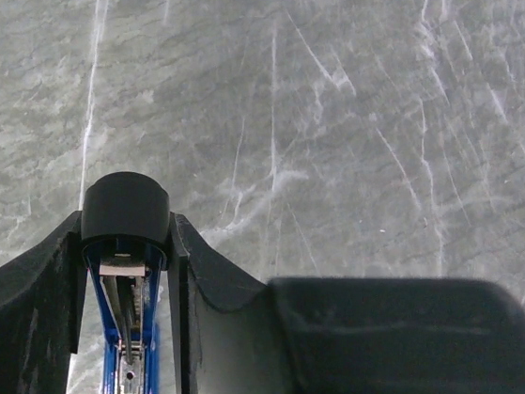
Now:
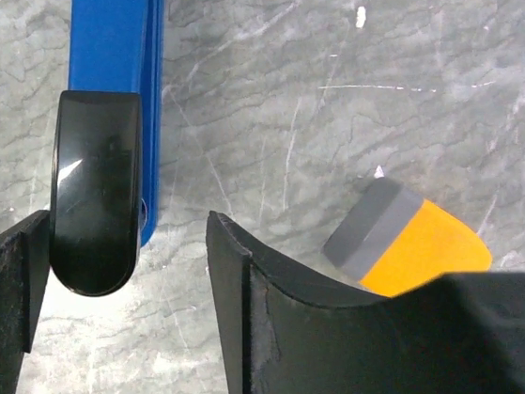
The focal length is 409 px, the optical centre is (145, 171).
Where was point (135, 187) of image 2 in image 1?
moved
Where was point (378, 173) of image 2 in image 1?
out of view
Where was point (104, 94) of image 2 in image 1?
out of view
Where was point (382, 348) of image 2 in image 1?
on the gripper
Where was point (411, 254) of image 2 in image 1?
out of view
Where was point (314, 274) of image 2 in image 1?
on the gripper
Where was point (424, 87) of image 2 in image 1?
out of view
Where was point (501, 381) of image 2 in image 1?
on the gripper
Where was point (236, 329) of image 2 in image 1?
on the gripper
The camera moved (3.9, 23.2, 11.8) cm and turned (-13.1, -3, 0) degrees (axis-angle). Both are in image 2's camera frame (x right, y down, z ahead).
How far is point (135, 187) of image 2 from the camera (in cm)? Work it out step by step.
Match in image 1: it moved, so can't triangulate
Depth ≈ 12.4 cm
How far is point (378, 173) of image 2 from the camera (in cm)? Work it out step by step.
Match in image 1: out of view, so can't triangulate
Depth ≈ 17.9 cm
